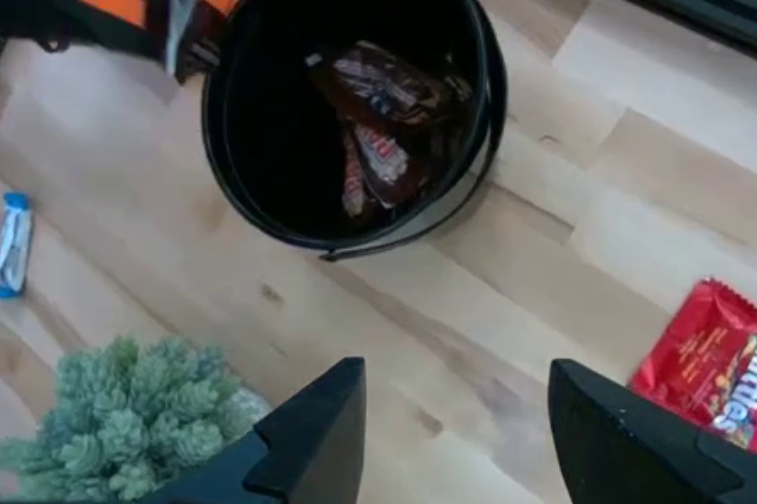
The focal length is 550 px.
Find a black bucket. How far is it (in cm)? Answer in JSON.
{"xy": [274, 146], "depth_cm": 31.3}
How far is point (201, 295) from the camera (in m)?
0.409
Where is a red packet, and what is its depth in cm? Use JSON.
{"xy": [732, 356], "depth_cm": 28.1}
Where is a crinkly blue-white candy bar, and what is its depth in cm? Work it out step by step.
Pixel: (14, 237)
Edges: (7, 296), (19, 194)
Span in the image = sqrt((19 - 7)^2 + (296 - 194)^2) = 103 px
Actual span: about 8.7 cm
Depth = focal length * actual span / span in the image = 550 * 8.7 / 103 = 46.5 cm
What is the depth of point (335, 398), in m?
0.086
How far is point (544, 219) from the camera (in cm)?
32.9
